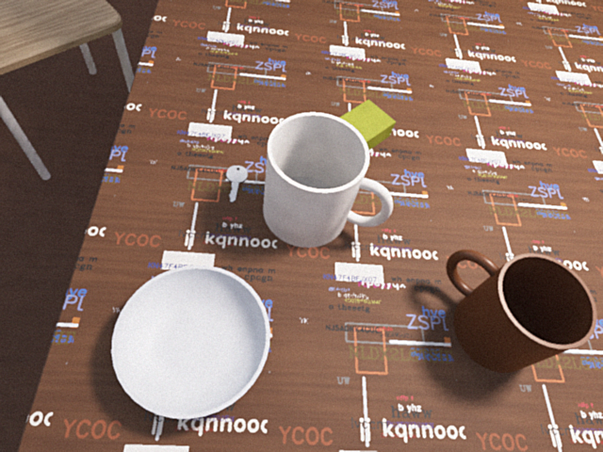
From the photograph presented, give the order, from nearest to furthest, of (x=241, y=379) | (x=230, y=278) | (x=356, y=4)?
(x=241, y=379), (x=230, y=278), (x=356, y=4)

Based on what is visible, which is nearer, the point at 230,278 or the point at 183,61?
the point at 230,278

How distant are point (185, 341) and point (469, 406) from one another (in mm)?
257

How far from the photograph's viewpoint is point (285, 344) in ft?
1.282

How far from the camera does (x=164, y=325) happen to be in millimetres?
383

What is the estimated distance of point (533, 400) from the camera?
1.284 feet

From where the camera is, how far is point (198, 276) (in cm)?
39.1

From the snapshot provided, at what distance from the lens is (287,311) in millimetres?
407

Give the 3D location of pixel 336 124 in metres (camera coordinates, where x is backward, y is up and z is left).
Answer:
(-0.407, 0.095, -0.033)

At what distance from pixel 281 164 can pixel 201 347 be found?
19.5cm

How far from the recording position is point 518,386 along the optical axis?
1.300 ft

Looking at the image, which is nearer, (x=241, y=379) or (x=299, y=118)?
(x=241, y=379)

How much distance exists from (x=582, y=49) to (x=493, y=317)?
555mm

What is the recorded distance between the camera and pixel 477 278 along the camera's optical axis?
0.448m

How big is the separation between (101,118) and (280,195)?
152.8 cm

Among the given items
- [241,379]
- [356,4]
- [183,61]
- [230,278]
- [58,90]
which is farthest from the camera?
[58,90]

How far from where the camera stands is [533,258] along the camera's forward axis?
37.0cm

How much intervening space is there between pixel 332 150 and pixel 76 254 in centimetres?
120.5

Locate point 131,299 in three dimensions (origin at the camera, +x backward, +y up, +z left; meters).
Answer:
(-0.365, -0.062, 0.143)

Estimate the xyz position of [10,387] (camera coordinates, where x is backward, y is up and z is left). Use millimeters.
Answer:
(-1161, -433, 779)

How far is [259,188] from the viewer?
473mm

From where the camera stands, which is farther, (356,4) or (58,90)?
(58,90)

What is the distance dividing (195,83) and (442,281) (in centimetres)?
37.7
